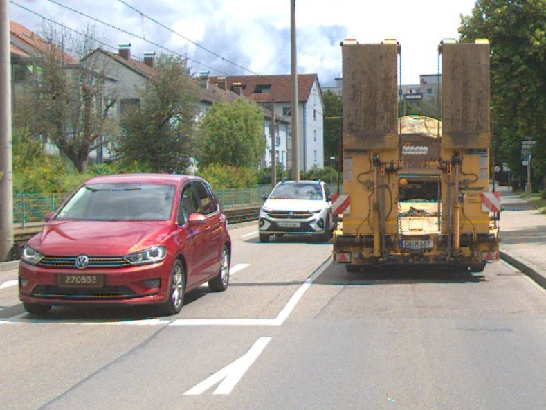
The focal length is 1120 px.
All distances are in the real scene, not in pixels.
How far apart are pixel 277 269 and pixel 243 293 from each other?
434 cm

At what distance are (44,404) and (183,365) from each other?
1811 millimetres

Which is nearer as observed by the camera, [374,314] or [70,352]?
[70,352]

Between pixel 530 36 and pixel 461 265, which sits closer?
pixel 461 265

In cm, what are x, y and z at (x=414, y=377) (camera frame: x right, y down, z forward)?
(114, 134, 905)

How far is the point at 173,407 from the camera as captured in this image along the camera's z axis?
7998 mm

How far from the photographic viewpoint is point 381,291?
16.0 metres

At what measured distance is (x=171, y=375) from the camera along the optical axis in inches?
369

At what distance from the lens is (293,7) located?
50470mm

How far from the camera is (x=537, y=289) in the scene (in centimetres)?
1592

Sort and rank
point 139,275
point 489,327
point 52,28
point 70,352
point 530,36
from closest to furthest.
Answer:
point 70,352 < point 489,327 < point 139,275 < point 52,28 < point 530,36

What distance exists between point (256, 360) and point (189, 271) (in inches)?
145

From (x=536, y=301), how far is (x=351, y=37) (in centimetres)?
465

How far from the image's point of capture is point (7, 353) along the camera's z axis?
35.6 ft

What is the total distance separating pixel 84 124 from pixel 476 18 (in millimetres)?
24889

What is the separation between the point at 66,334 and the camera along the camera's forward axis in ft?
39.5

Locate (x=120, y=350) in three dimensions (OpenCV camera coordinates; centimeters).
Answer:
(-142, 130, 1091)

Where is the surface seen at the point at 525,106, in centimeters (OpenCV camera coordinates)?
(1411, -529, 6152)

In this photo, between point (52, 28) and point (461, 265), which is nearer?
point (461, 265)

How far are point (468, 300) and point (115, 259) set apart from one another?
469 centimetres

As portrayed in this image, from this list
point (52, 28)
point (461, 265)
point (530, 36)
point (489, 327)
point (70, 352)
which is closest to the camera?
point (70, 352)

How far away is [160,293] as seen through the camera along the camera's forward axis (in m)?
13.2

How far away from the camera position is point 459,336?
37.7 ft
